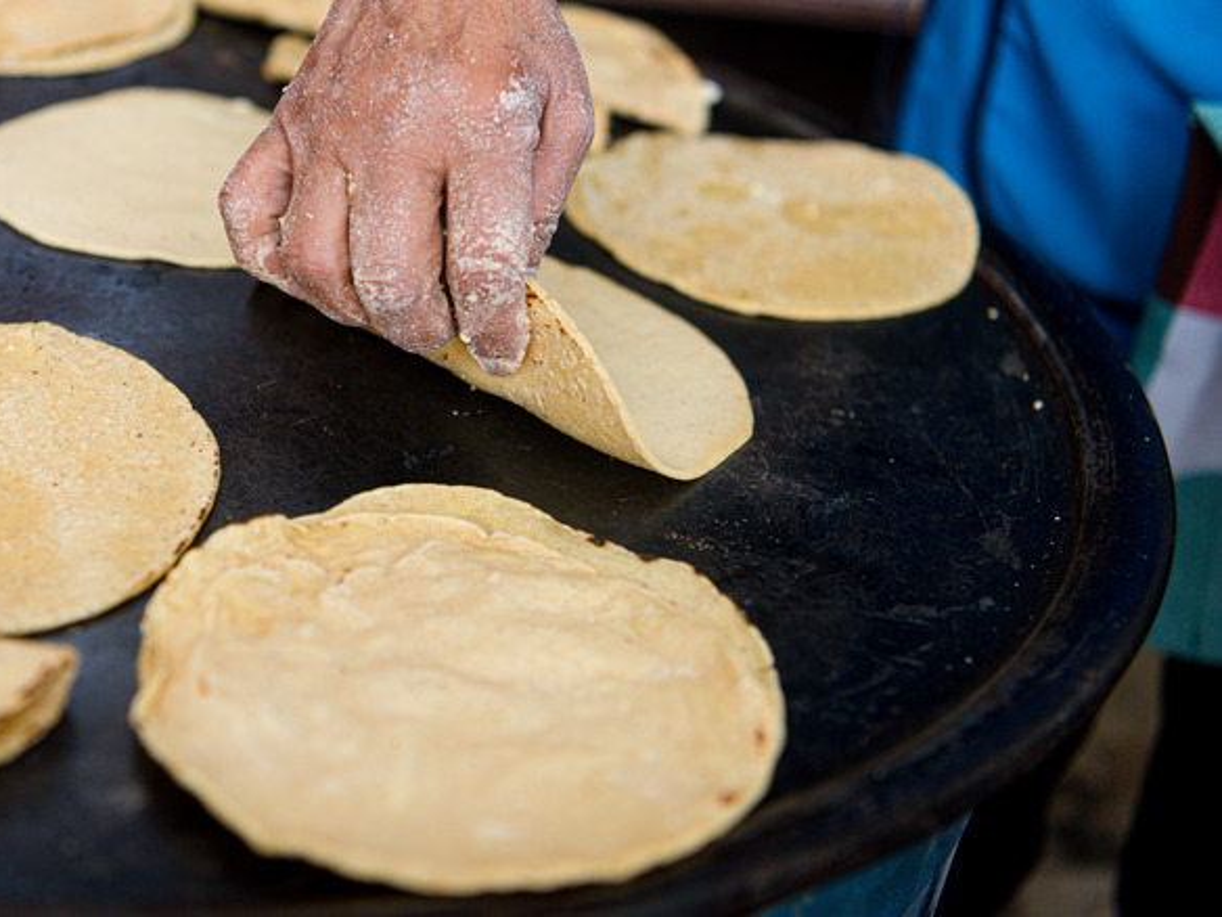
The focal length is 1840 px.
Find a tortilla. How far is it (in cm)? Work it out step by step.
Location: (457, 694)
Edges: (143, 656), (783, 731)
Size in pixels = sqrt((783 - 143)^2 + (731 - 656)^2) = 644 px
Actual size ≈ 15.0 cm
Distance = focal length * actual size / size in pixels = 1840 * 15.0 / 644 = 42.9 cm
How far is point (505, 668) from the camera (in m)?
0.436
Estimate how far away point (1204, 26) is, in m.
0.622
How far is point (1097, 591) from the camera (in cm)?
48.4
